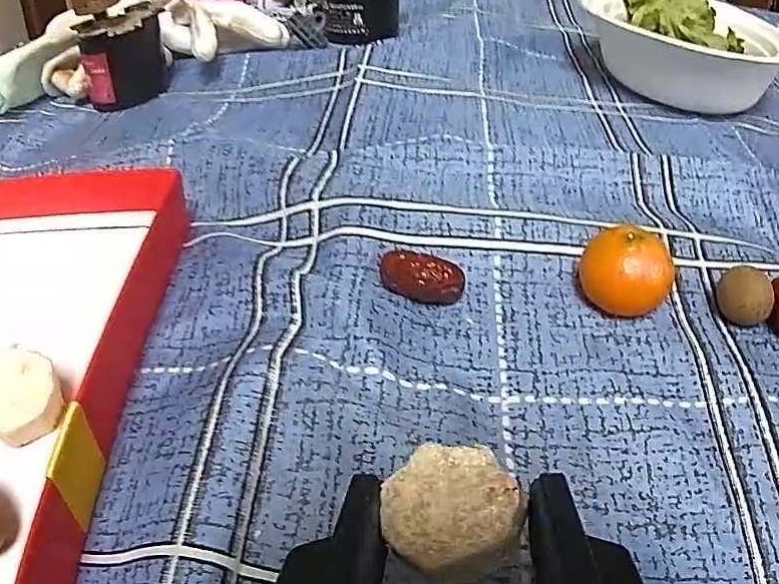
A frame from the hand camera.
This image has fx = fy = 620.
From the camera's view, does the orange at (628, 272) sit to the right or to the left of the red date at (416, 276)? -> right
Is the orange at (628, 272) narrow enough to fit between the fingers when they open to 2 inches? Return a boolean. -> true
